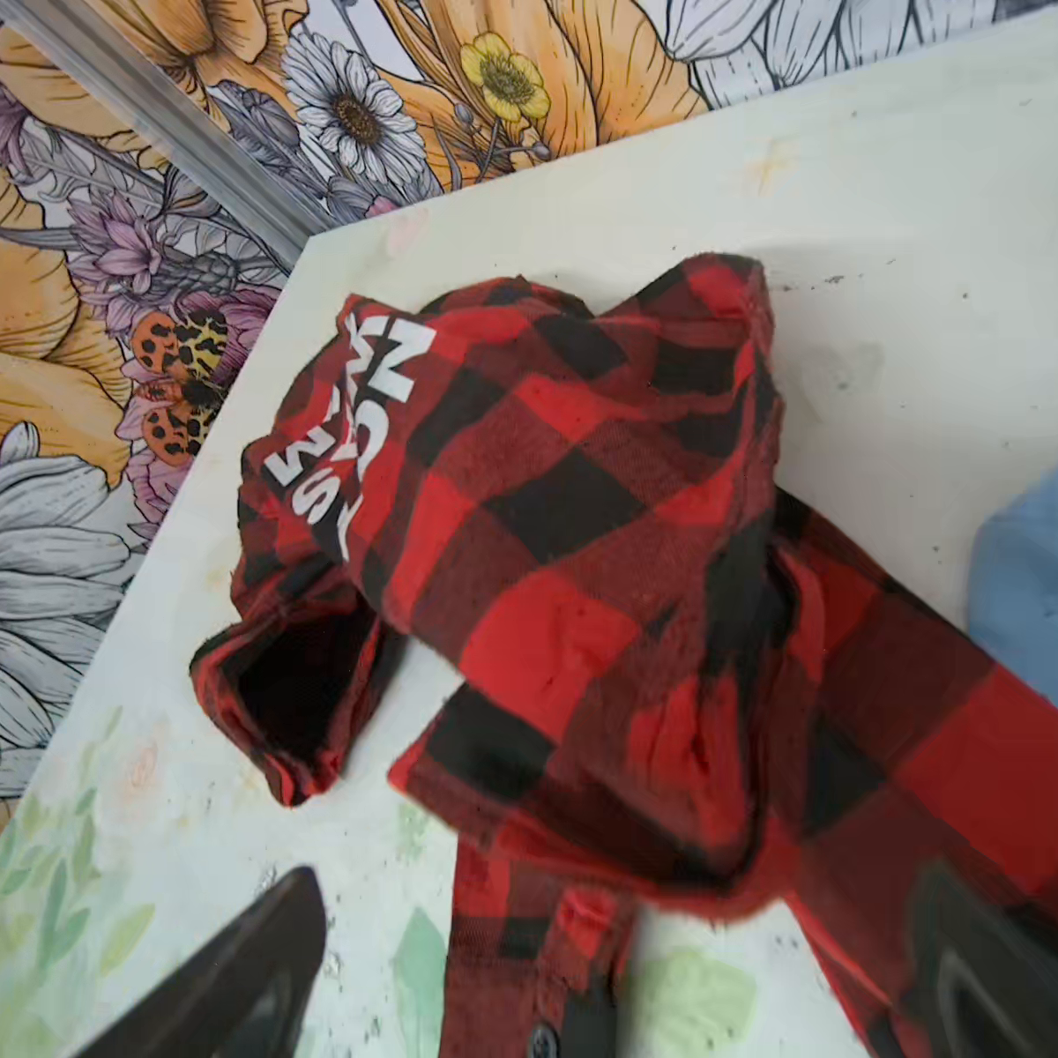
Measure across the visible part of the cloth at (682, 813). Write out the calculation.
True span ≈ 21.4 cm
Opposite edges: (445, 1004), (932, 612)
Apparent span = √((932 − 445)² + (1004 − 612)²) = 625 px
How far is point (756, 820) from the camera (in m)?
0.135
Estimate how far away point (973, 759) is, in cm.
15.0
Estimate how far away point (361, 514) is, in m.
0.235
